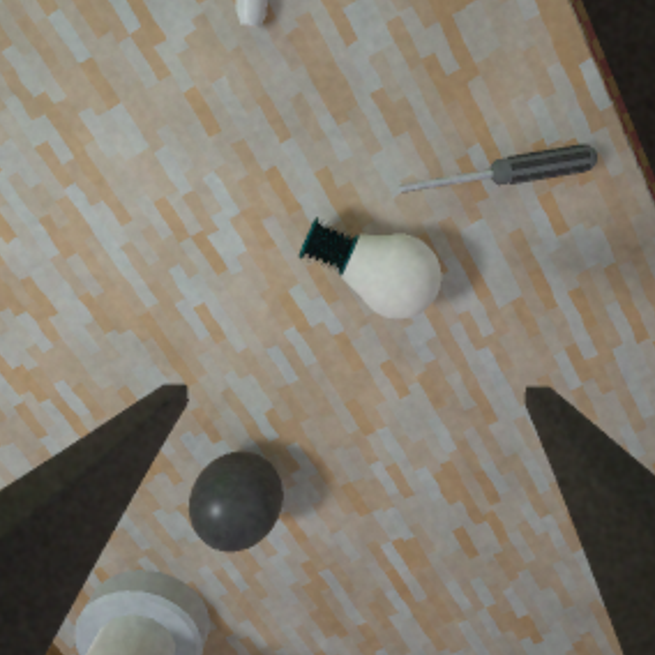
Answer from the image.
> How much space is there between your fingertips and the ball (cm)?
Close to 19.3 cm.
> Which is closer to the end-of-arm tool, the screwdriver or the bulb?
It's the bulb that's closer.
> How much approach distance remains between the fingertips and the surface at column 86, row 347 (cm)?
16.7 cm ahead.
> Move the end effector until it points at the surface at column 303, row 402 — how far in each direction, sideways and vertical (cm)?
Shift 4.5 cm left and 9.4 cm down.
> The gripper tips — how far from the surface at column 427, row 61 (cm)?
It measures 20.0 cm.
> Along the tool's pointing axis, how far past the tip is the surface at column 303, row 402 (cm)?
About 16.7 cm, forward only.
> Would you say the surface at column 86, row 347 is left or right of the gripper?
Looks like left.
